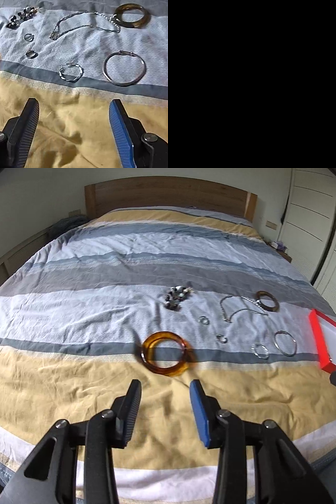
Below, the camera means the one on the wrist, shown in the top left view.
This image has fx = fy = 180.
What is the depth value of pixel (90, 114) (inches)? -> 9.8 in
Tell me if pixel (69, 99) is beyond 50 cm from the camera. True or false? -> False
